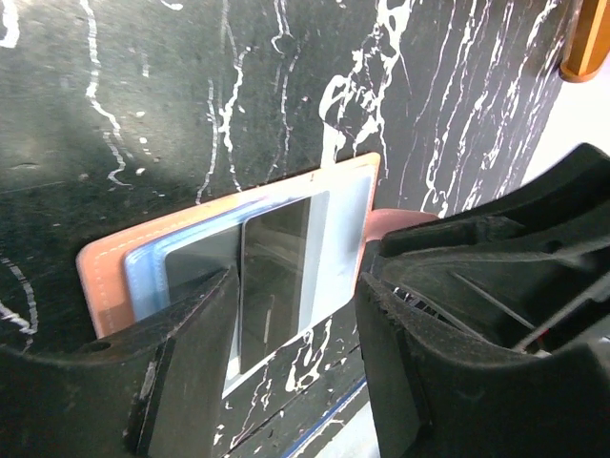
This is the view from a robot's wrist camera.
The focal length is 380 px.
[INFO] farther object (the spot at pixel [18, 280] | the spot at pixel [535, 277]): the spot at pixel [535, 277]
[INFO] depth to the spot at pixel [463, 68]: 25.4 cm
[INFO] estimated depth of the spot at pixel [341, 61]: 15.8 cm
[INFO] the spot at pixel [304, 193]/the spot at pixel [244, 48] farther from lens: the spot at pixel [304, 193]
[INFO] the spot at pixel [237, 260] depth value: 15.5 cm
